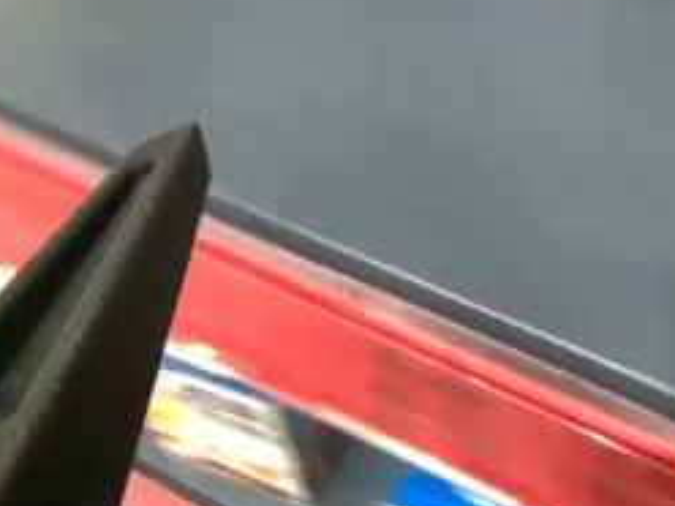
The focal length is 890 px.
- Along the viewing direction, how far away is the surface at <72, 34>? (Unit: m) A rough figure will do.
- I'd say 0.30 meters.
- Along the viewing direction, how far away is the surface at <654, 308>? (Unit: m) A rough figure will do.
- I'd say 0.24 meters.
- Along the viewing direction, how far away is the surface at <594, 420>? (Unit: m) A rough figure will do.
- I'd say 0.22 meters.
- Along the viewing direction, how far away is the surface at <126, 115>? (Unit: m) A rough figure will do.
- I'd say 0.28 meters.
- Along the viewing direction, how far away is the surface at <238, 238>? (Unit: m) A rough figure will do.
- I'd say 0.24 meters.
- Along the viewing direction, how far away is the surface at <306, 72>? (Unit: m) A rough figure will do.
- I'd say 0.29 meters.
